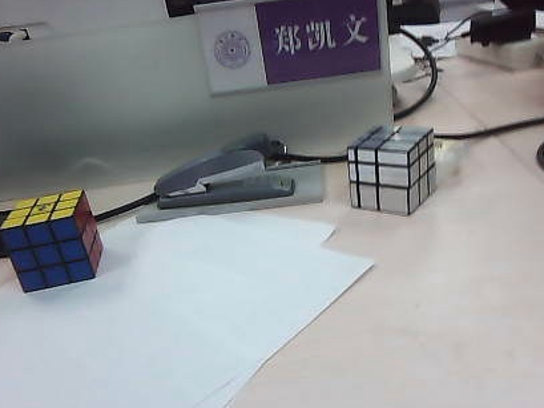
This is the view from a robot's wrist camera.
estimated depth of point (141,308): 0.437 m
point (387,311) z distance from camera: 0.388 m
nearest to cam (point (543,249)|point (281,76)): Point (543,249)
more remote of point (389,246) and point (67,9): Point (67,9)
